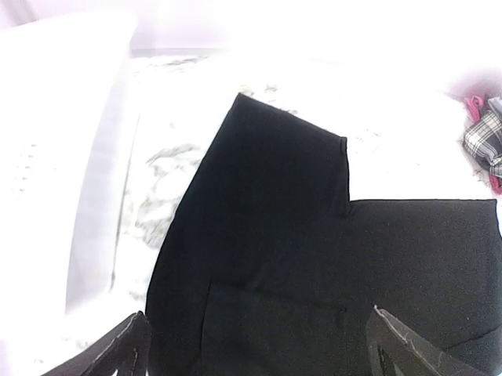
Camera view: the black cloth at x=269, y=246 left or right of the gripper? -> right
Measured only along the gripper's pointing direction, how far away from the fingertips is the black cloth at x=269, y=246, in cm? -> 22.1
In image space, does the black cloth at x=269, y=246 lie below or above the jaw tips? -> above
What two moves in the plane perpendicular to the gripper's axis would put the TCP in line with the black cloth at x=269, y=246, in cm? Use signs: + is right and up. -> (1.6, -11.9)
